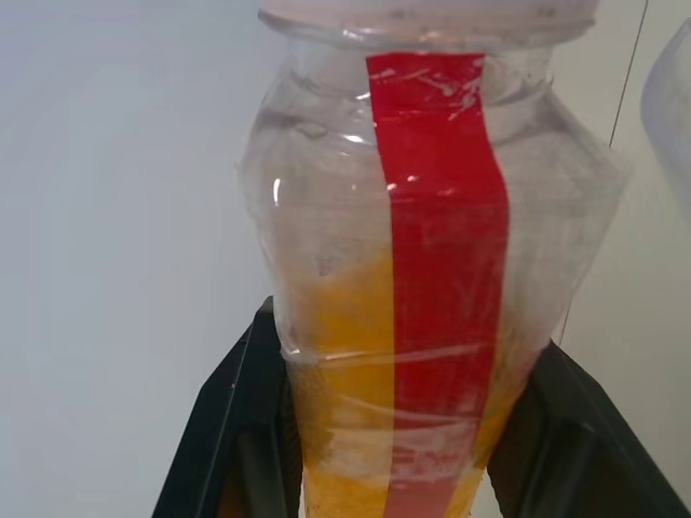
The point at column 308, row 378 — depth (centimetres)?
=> 6.4 centimetres
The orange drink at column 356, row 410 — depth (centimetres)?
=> 6.3 centimetres
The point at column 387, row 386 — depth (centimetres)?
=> 6.1 centimetres
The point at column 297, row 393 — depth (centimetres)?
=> 6.6 centimetres
